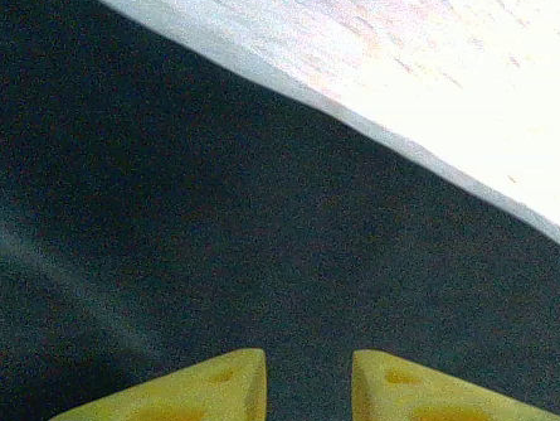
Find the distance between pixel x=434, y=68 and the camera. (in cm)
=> approximately 16.1 cm
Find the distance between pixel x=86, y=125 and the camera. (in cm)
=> approximately 13.9 cm
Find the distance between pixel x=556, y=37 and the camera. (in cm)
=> approximately 17.1 cm
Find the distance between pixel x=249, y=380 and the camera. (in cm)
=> approximately 7.7 cm
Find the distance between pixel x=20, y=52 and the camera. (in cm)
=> approximately 12.8 cm
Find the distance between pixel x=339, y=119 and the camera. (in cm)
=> approximately 15.7 cm
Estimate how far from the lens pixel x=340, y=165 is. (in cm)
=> approximately 16.5 cm
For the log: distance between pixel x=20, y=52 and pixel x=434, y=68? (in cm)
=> approximately 12.4 cm
